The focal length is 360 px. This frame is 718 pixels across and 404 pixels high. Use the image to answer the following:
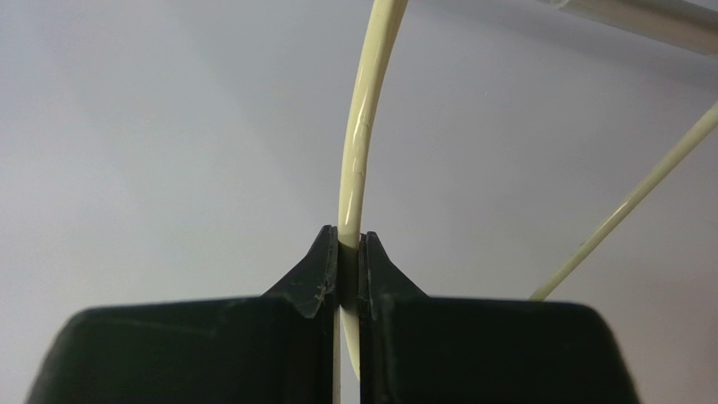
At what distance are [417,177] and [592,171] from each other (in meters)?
0.155

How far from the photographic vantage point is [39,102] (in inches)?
11.59

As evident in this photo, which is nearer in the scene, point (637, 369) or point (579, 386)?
point (579, 386)

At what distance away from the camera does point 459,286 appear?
346 mm

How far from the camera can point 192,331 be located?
0.109 ft

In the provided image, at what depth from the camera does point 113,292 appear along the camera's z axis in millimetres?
342

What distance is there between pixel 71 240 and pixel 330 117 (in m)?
0.263

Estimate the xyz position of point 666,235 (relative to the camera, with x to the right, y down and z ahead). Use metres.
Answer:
(0.291, 0.033, 0.334)

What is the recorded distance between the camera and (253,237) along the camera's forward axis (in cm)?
32.8

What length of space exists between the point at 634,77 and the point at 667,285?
0.684ft

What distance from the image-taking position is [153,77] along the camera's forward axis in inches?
11.37

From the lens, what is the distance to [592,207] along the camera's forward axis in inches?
12.76

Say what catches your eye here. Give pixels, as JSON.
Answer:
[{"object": "thin cream plastic hanger", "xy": [360, 127]}]

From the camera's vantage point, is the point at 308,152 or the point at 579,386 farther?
the point at 308,152

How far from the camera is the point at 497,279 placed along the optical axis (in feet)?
1.131

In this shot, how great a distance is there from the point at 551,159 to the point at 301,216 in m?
0.223

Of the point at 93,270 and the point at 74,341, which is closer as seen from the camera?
the point at 74,341

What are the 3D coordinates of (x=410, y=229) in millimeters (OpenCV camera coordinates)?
(51, 26, 327)
